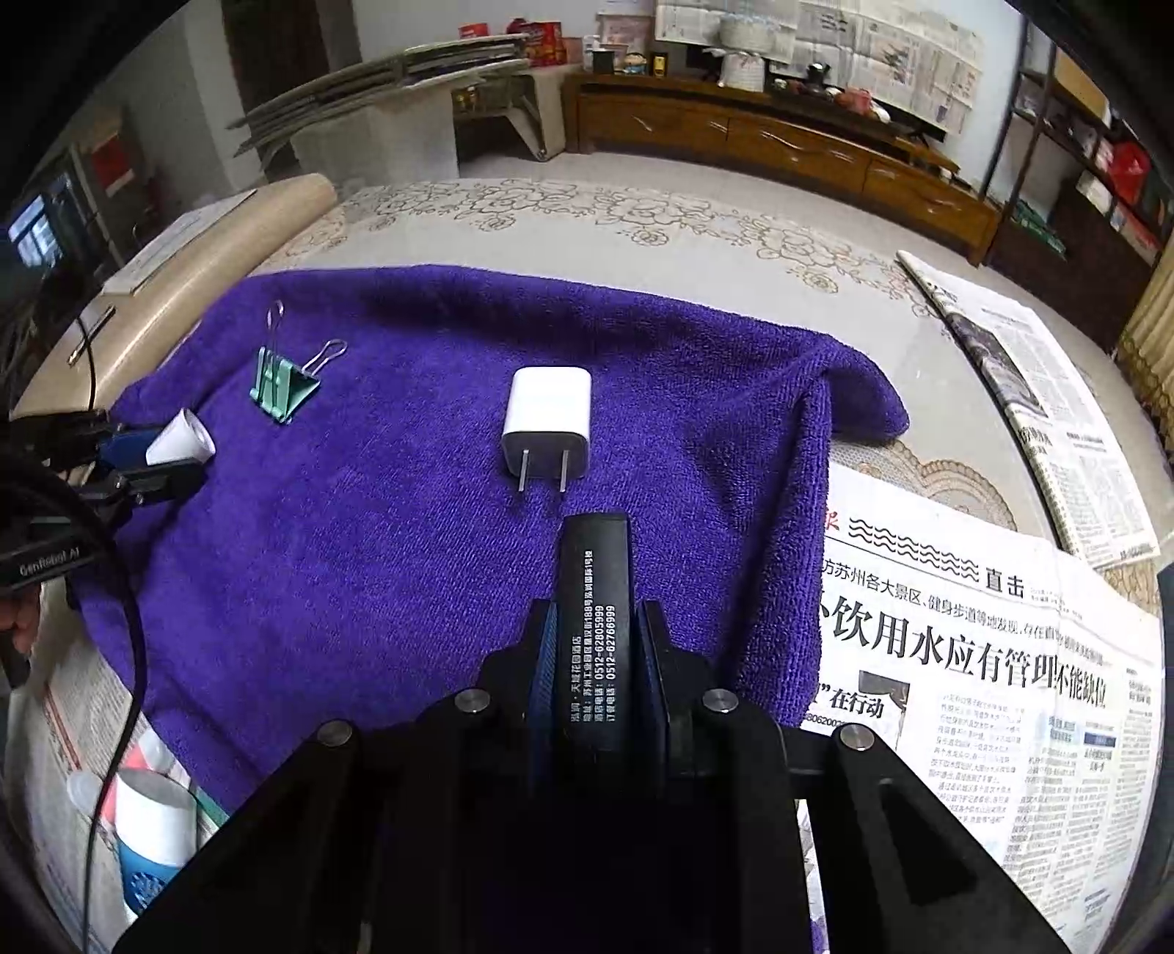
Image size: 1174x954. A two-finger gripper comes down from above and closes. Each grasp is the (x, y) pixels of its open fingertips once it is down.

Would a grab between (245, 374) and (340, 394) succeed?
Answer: Yes

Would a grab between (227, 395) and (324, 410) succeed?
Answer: No

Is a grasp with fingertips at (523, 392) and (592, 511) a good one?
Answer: Yes

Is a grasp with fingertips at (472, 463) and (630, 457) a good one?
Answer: Yes

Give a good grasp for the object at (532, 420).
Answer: [[481, 448], [624, 448]]

